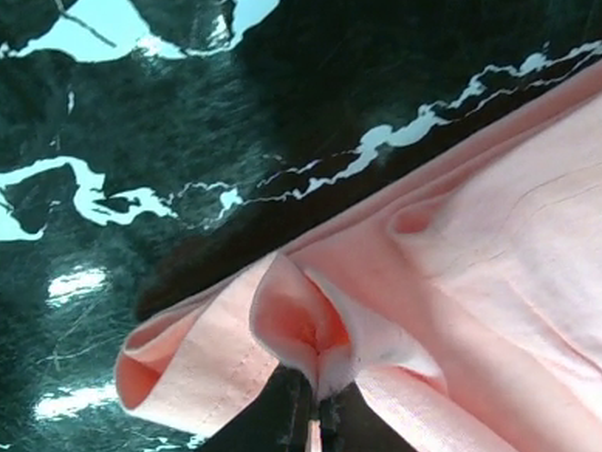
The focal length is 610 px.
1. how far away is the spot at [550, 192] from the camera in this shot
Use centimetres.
Depth: 13.4 centimetres.
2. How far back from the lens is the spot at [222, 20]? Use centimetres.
Around 11.7 centimetres.
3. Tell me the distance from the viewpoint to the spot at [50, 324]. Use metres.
Depth: 0.178 metres.
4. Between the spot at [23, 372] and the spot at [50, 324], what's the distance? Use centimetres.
I'd say 2.9 centimetres.
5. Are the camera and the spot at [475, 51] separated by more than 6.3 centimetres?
yes
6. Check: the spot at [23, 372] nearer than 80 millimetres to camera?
no
